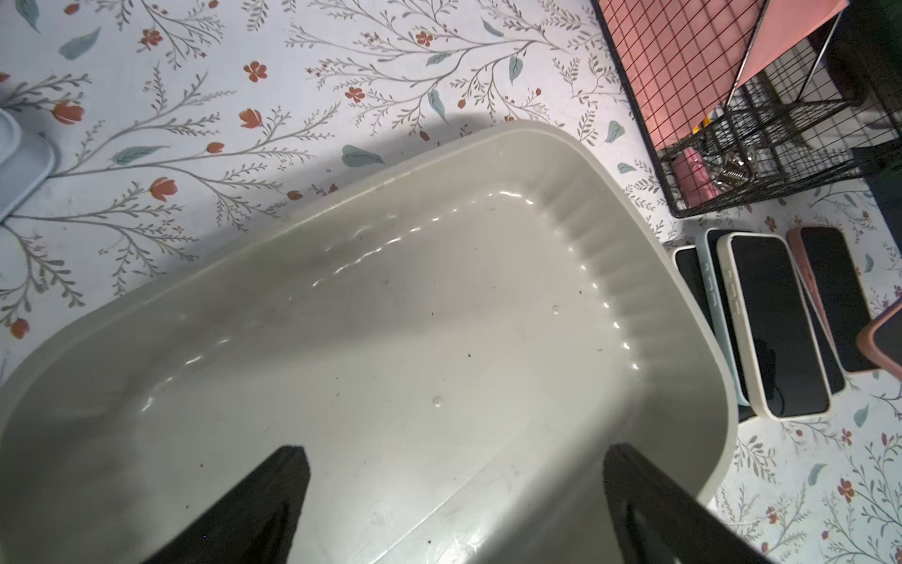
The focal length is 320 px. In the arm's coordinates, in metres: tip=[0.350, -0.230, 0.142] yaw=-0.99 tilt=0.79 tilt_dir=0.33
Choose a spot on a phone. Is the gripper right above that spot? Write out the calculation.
Phone: at (781, 361)
Going straight down, the gripper lands at: (405, 417)
Gap right in the picture ≈ 0.314 m
Gap up in the picture ≈ 0.036 m
Picture right, in the arm's axes = (cos(yaw), sin(yaw)) = (cos(-0.99), sin(-0.99)) = (0.549, -0.836)
Picture up, in the arm's axes = (-sin(yaw), cos(yaw)) = (0.836, 0.549)
Move = gap right × picture right + gap up × picture up = 0.314 × (0.549, -0.836) + 0.036 × (0.836, 0.549) = (0.202, -0.243) m
Target = tip + move = (0.350, -0.230) + (0.202, -0.243) = (0.552, -0.473) m
Length of the move = √(0.202² + (-0.243)²) = 0.316 m
Lined up (within 0.02 m)? 0.316 ≥ 0.02, so no
